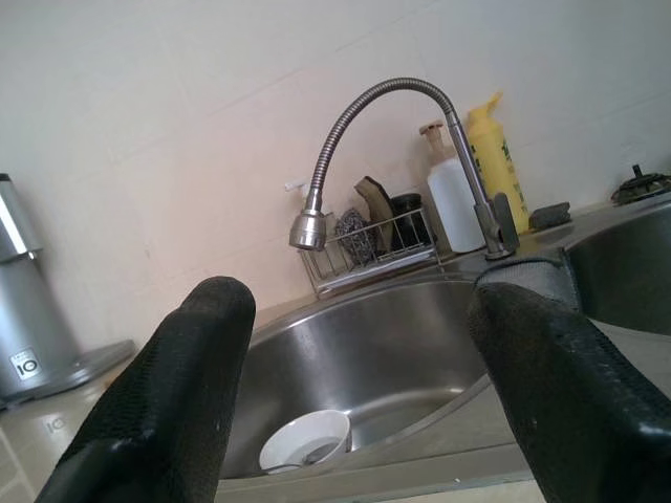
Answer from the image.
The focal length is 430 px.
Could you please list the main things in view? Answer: Sink, faucet, bowl, bottles, wire rack, gripper fingers
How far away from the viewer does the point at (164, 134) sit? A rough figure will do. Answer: 29 in
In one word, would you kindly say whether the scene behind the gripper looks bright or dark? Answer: Bright
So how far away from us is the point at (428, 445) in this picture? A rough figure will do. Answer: 9 in
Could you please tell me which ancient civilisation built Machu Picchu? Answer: The Inca
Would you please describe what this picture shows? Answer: A gripper with two dark fingers faces a tilted view of a metal kitchen sink holding a white bowl, with a flexible faucet, a wire rack and bottles behind it.
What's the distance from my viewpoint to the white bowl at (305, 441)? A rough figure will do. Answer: 21 in
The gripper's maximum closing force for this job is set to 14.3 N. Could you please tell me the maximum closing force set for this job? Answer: The maximum closing force is set to 14.3 N.
